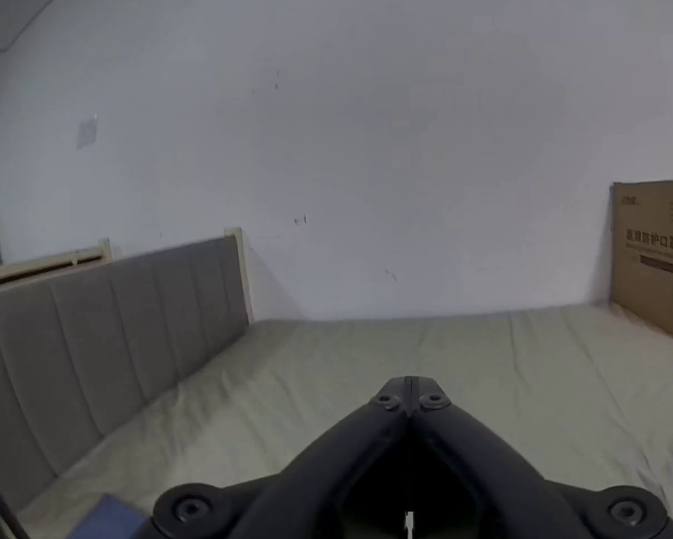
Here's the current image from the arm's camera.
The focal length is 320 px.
the depth at the spot at 458,230, in meters? A rough figure will do. Digits only.
1.07

the depth at the spot at 383,251, in meters? A rough figure will do. Digits only.
1.15

the depth at the spot at 380,301, in meters? A rough figure will do. Digits only.
1.19

the depth at the spot at 453,91, in meters? A rough figure will do. Digits only.
0.96

